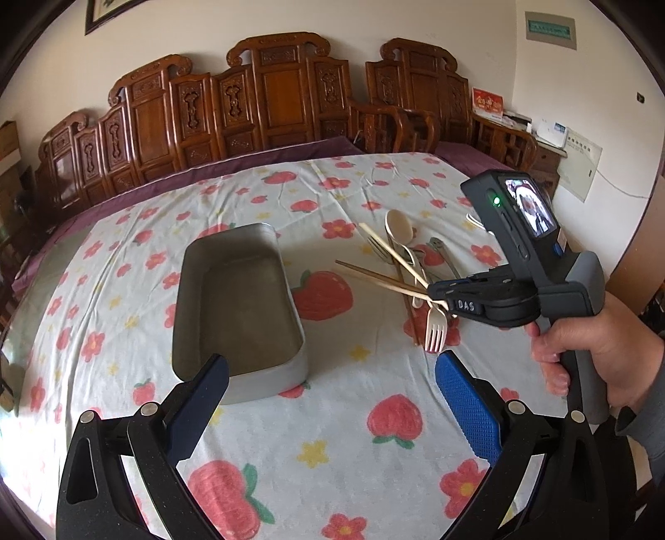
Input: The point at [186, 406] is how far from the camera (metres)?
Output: 0.07 metres
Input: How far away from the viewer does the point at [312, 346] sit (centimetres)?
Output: 26 centimetres
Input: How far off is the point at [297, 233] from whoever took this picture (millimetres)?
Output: 395 millimetres
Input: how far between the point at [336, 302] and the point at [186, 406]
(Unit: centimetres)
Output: 23 centimetres
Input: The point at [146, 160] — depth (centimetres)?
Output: 95 centimetres
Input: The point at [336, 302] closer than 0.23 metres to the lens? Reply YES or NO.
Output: NO
